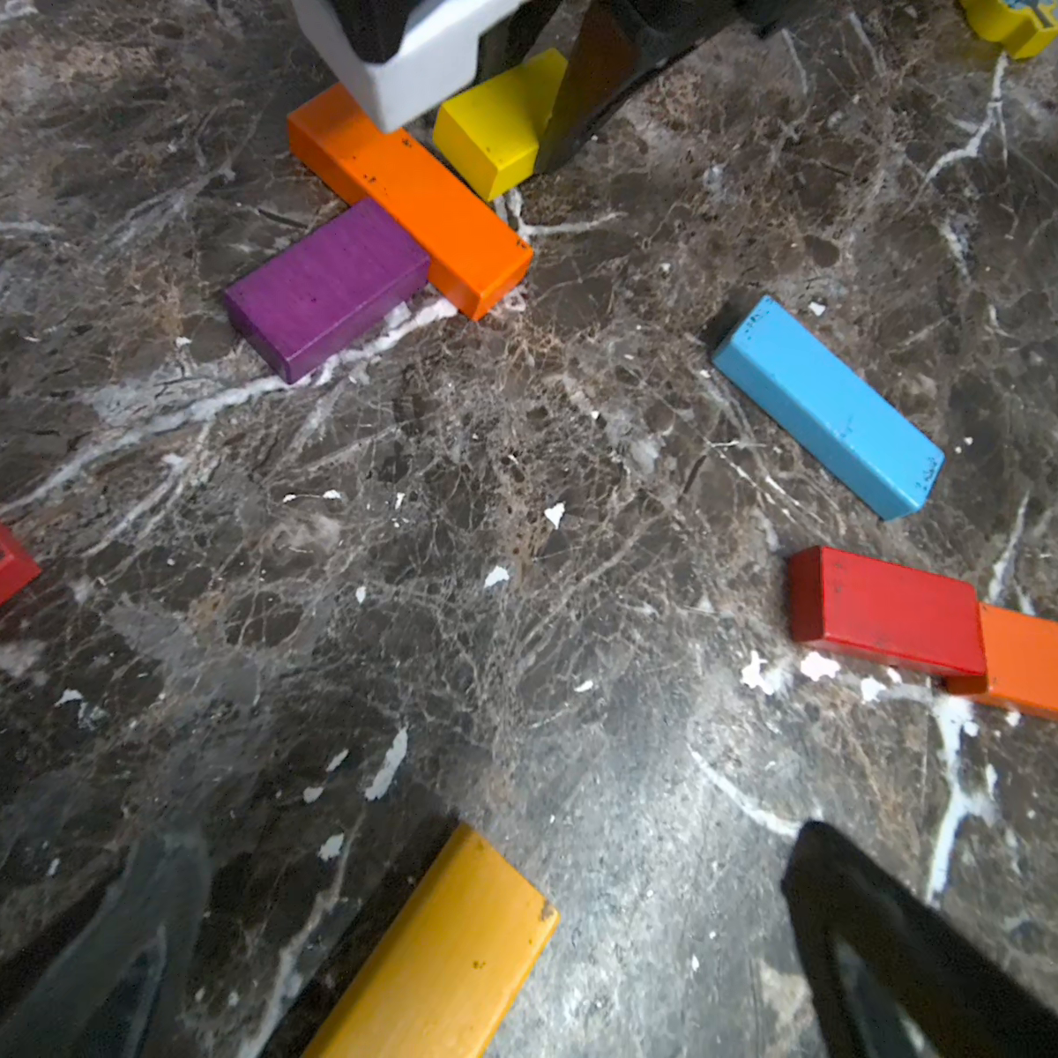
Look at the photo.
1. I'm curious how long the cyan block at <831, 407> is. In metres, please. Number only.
0.087
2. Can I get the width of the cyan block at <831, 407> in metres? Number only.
0.032
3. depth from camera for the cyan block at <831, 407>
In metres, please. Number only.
0.212
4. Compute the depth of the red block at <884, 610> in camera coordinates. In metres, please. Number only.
0.191
